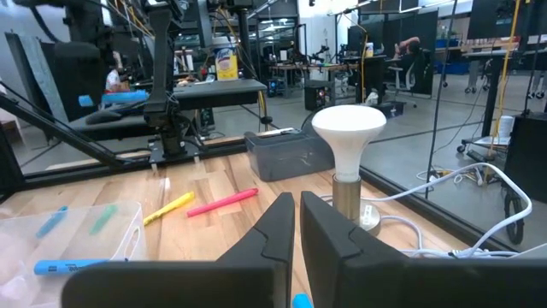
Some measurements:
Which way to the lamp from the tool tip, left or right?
Right.
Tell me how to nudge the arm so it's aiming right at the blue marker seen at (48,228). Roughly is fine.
303 millimetres to the left, 159 millimetres down.
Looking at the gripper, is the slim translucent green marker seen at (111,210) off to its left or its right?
Left.
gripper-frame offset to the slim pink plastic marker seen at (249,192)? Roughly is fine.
51 millimetres to the left, 195 millimetres down, 372 millimetres forward.
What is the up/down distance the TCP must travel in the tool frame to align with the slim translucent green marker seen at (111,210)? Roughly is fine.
138 millimetres down.
